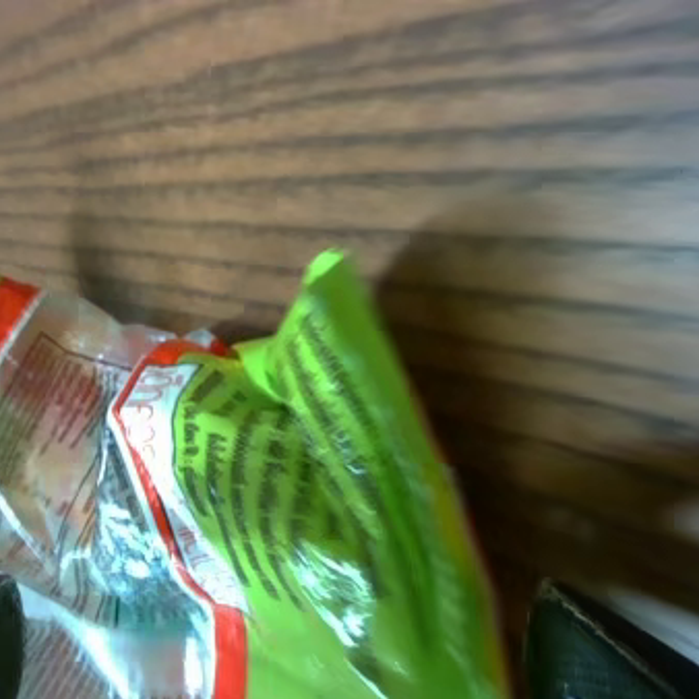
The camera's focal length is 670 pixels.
L/R offset from the gripper to the packet - 1.1 cm to the left.
Image up/down needed from the gripper's centerline for the packet - Up.
